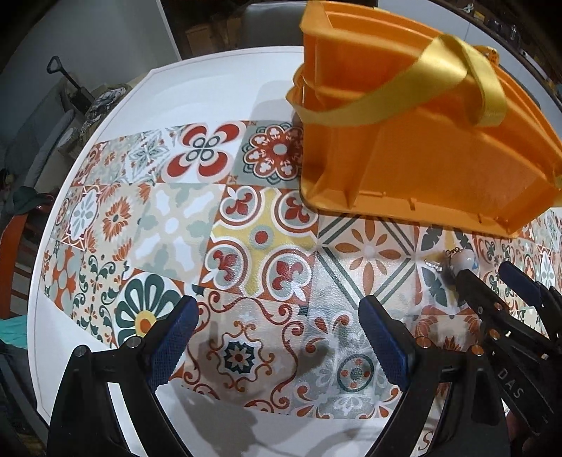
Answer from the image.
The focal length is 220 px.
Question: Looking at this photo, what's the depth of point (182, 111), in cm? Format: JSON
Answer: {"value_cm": 26.5}

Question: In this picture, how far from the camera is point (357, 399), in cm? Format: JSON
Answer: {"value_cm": 12.7}

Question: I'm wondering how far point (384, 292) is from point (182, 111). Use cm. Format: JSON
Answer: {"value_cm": 35.1}

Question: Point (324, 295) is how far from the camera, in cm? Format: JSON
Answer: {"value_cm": 16.0}

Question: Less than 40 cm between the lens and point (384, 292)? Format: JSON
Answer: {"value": true}

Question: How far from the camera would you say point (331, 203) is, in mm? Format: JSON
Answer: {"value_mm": 169}

